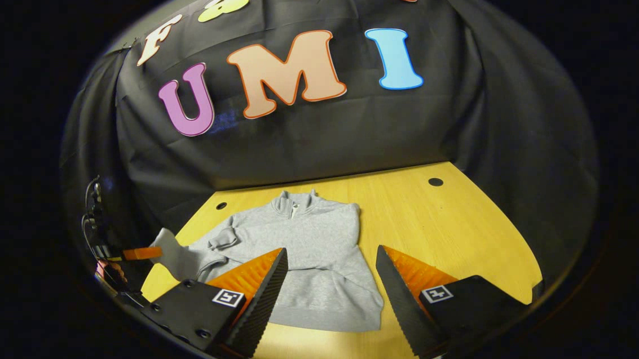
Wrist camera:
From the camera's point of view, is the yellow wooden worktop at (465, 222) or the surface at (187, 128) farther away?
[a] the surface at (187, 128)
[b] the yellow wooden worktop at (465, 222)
[a]

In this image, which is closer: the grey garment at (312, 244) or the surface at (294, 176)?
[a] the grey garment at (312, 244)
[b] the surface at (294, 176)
[a]

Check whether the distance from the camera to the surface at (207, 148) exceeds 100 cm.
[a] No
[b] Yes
[a]

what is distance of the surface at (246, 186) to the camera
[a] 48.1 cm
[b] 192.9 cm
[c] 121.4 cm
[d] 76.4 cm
[d]

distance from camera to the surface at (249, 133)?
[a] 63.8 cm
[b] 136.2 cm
[a]

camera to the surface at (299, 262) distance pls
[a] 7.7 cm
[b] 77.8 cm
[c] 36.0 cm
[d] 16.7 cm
[c]

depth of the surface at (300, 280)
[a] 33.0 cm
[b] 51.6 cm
[a]

